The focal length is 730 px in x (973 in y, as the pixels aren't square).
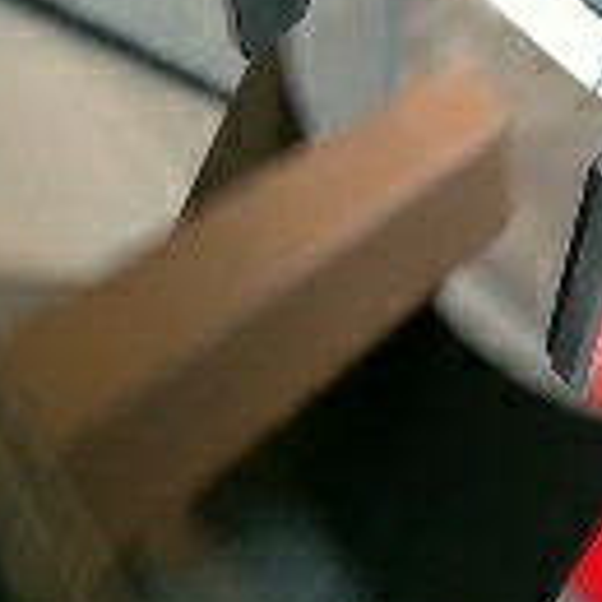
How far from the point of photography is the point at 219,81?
0.432 meters

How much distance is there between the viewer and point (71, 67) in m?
0.312

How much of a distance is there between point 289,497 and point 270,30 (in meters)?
0.081

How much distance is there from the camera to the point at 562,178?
56.5 centimetres

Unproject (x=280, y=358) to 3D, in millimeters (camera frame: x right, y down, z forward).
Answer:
(-3, 7, 117)

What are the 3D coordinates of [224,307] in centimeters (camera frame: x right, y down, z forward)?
(-1.1, 0.1, 11.1)

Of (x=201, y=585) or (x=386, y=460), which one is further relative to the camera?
(x=386, y=460)

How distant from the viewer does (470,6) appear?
0.627 m

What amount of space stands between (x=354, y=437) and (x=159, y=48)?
27.0 cm

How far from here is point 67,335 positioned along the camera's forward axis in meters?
0.105

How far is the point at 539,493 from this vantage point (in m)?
0.143

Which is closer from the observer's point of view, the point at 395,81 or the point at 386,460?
the point at 386,460

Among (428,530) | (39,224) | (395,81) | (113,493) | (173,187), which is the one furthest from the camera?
(395,81)

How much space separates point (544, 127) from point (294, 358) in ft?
1.692

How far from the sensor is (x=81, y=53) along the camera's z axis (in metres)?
0.334

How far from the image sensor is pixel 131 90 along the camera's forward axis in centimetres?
34.2

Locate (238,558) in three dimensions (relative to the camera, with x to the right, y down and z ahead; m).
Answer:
(-0.012, 0.038, 0.146)

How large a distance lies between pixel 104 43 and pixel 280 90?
0.211 metres

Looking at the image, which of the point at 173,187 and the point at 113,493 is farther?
the point at 173,187

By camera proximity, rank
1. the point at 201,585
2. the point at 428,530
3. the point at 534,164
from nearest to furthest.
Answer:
the point at 201,585
the point at 428,530
the point at 534,164

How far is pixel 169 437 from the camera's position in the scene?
106mm
